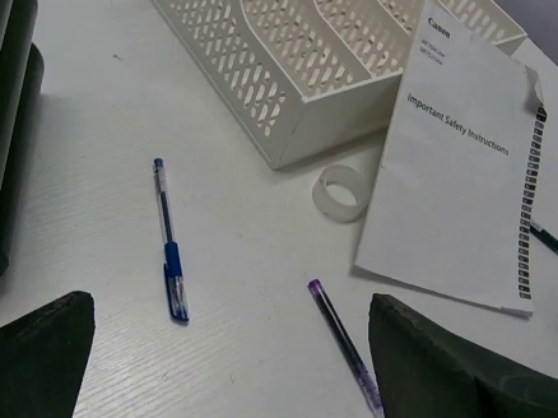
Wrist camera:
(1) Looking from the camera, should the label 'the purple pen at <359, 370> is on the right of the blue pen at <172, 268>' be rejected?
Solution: no
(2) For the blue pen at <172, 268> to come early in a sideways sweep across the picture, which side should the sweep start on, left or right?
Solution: left
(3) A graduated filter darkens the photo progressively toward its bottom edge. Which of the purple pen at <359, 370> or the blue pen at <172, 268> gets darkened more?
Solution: the purple pen
